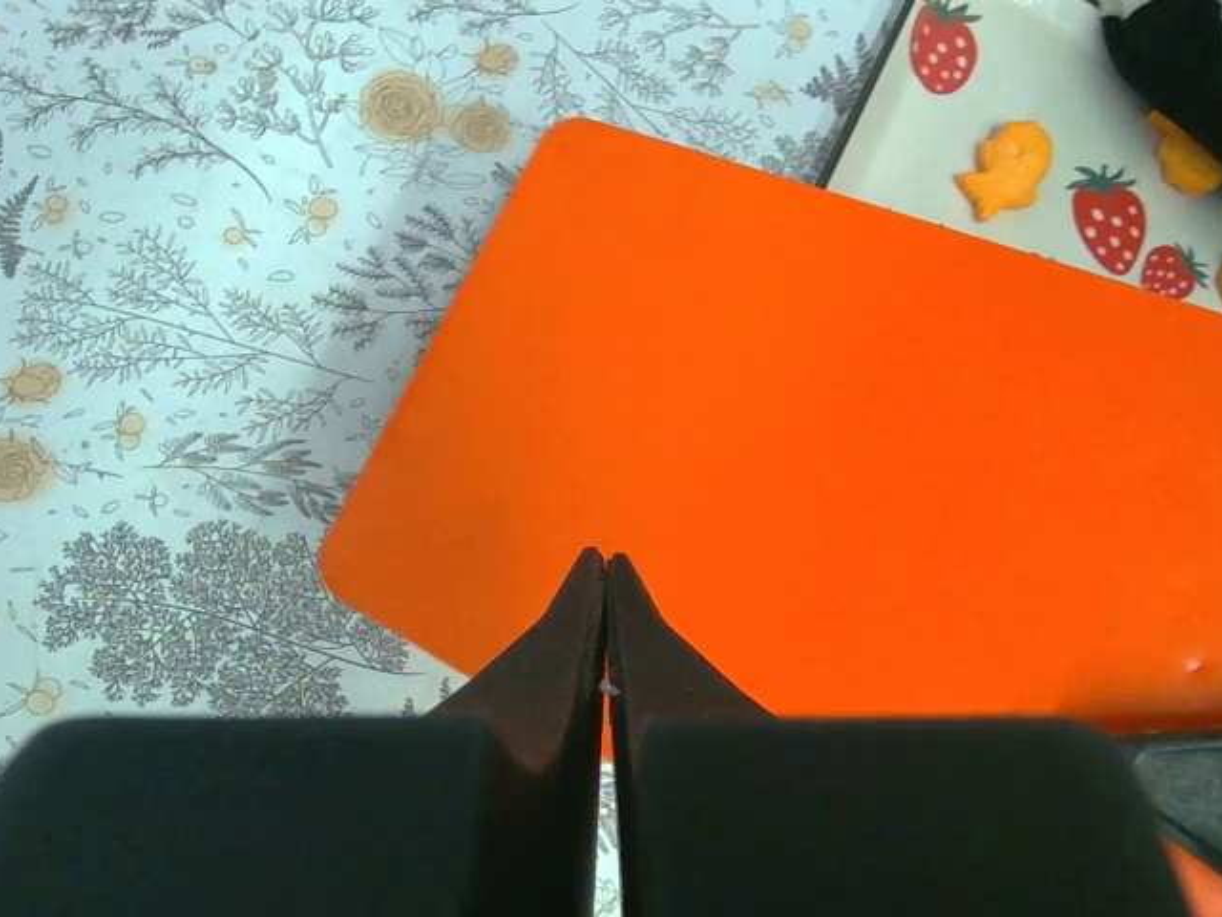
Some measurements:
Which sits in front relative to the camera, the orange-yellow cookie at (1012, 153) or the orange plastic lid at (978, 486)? orange plastic lid
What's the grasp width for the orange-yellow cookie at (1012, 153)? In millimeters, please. 41
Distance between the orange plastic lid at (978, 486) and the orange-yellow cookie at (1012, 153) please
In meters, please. 0.296
